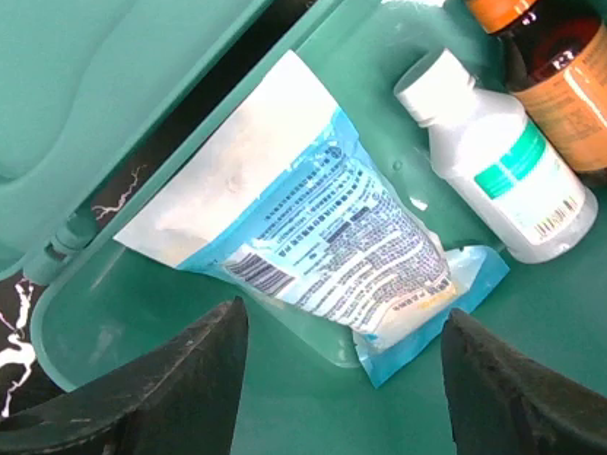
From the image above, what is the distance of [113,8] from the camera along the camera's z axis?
0.535 feet

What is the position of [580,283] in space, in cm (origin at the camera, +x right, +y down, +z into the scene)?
(11.2, 2.3, 22.3)

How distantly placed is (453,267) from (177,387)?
198 millimetres

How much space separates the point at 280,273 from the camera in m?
0.235

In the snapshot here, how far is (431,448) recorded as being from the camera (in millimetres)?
217

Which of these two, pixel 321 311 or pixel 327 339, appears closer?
pixel 321 311

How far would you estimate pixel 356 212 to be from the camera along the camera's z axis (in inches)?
9.01

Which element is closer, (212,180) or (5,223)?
(5,223)

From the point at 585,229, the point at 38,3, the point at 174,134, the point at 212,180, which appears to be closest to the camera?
the point at 38,3

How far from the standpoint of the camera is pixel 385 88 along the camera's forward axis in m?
0.258

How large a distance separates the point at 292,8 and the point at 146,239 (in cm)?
11.7

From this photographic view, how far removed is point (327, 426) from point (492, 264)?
0.351ft

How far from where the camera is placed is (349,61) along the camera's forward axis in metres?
0.255

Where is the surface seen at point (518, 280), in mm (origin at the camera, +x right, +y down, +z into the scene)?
(98, 24, 253)

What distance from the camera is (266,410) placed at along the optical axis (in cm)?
23.9

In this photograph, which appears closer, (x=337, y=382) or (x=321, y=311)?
(x=321, y=311)

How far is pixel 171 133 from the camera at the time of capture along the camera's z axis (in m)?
0.267

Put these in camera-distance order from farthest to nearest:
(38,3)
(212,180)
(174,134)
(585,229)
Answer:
(174,134)
(585,229)
(212,180)
(38,3)

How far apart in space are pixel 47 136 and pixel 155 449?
118mm

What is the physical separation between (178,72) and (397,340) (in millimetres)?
174

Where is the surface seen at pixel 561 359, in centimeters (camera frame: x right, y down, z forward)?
(9.4, 4.8, 20.1)

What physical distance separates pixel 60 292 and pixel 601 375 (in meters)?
0.176

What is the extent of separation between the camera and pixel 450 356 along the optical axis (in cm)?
13.3
